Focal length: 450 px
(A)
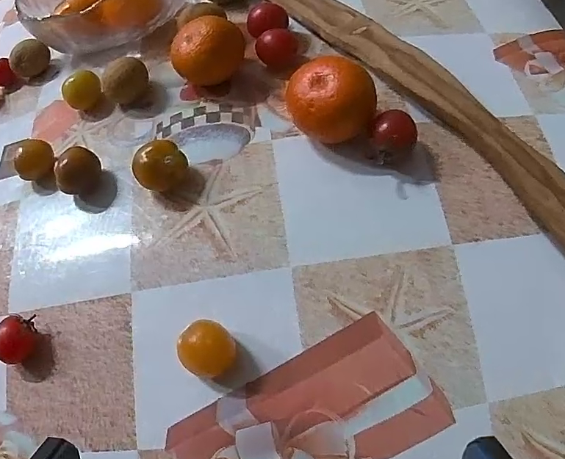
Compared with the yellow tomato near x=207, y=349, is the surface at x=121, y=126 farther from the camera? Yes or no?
Yes.
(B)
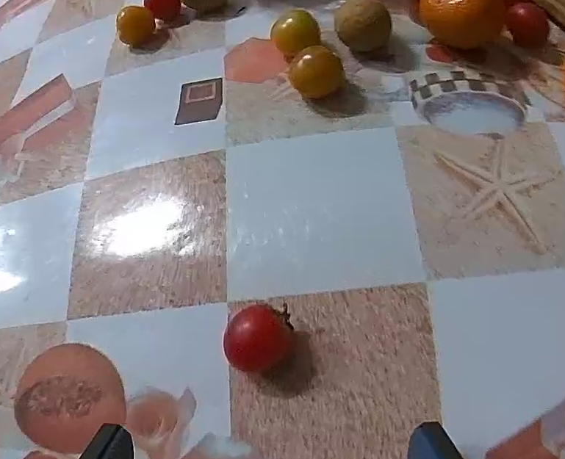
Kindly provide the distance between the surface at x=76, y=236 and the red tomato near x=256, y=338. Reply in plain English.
distance from the surface at x=76, y=236 to the red tomato near x=256, y=338 is roughly 0.096m
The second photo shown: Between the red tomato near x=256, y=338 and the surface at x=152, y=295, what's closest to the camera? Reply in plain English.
Looking at the red tomato near x=256, y=338 and the surface at x=152, y=295, the camera sits closer to the red tomato near x=256, y=338.
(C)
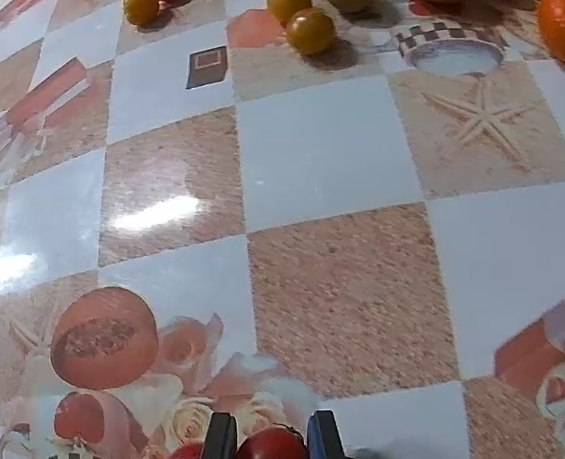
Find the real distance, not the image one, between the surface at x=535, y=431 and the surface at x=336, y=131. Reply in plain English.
The direct distance between the surface at x=535, y=431 and the surface at x=336, y=131 works out to 0.132m.
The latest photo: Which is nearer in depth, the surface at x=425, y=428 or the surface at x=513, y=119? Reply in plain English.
When the surface at x=425, y=428 and the surface at x=513, y=119 are compared by distance to the camera, the closer is the surface at x=425, y=428.
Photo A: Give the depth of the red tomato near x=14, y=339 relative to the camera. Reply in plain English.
From the lens, the red tomato near x=14, y=339 is about 0.159m away.
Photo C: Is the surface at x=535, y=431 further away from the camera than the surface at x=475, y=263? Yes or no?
No.
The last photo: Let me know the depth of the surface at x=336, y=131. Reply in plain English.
The z-distance from the camera to the surface at x=336, y=131 is 0.178m.
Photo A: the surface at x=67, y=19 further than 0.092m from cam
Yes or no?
Yes.
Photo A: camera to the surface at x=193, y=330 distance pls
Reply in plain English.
The surface at x=193, y=330 appears at a camera distance of 0.153m.
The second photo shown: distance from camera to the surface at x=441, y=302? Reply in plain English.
The surface at x=441, y=302 has a depth from the camera of 0.137m.
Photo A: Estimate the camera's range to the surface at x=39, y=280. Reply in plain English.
Relative to the camera, the surface at x=39, y=280 sits at a depth of 0.186m.
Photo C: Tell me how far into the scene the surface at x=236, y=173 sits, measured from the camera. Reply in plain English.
The scene depth at the surface at x=236, y=173 is 0.180m.
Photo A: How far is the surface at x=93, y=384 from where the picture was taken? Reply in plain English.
Seen from the camera, the surface at x=93, y=384 lies at a depth of 0.162m.
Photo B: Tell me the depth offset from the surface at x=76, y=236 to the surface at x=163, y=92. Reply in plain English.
The additional distance from the camera to the surface at x=163, y=92, beyond the surface at x=76, y=236, is 0.027m.
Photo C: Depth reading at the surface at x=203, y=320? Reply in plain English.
Measured from the camera, the surface at x=203, y=320 is 0.159m away.
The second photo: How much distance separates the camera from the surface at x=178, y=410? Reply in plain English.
Measured from the camera, the surface at x=178, y=410 is 0.136m away.
